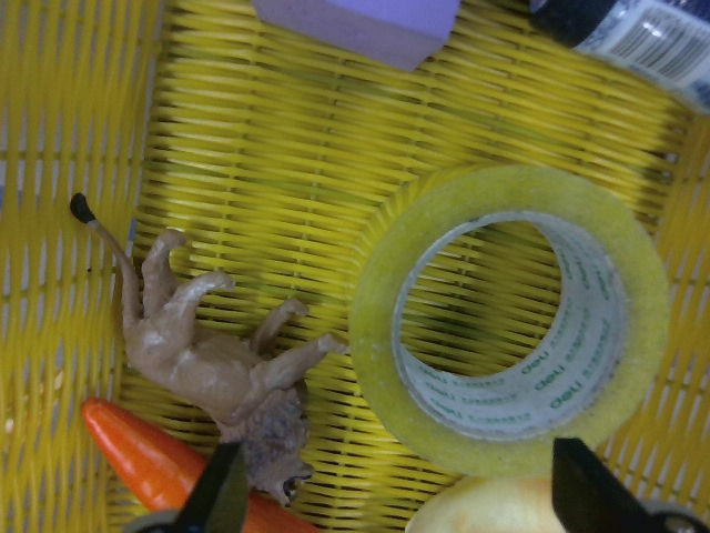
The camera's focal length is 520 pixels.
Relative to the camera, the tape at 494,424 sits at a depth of 19.0 centimetres.
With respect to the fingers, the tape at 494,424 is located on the right.
